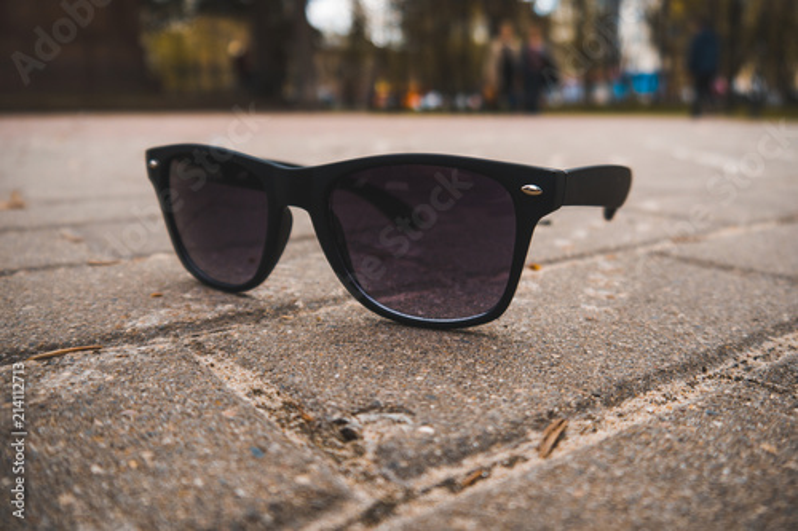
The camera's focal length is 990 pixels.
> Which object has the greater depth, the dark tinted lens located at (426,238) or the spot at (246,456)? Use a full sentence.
Out of the dark tinted lens located at (426,238) and the spot at (246,456), the one further from the camera is the dark tinted lens located at (426,238).
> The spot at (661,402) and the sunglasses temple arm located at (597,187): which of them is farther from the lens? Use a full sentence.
Depth comparison of the spot at (661,402) and the sunglasses temple arm located at (597,187): the farther is the sunglasses temple arm located at (597,187).
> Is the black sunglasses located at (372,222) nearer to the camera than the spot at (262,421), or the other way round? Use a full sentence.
Between the spot at (262,421) and the black sunglasses located at (372,222), the lens is nearest to the spot at (262,421).
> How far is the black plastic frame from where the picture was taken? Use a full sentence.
Looking through the camera, the black plastic frame is about 31.8 centimetres away.
